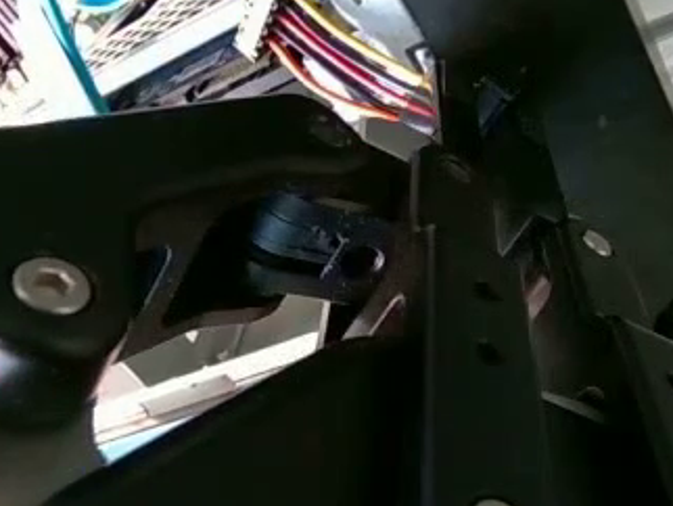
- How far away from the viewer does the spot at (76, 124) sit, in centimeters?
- approximately 9.5 cm
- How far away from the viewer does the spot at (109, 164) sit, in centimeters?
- approximately 9.3 cm
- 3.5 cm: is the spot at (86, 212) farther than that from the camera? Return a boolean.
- true
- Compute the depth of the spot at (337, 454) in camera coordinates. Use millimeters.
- approximately 75 mm
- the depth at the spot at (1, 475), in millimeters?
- approximately 74 mm
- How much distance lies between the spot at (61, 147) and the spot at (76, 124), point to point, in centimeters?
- approximately 0.5 cm
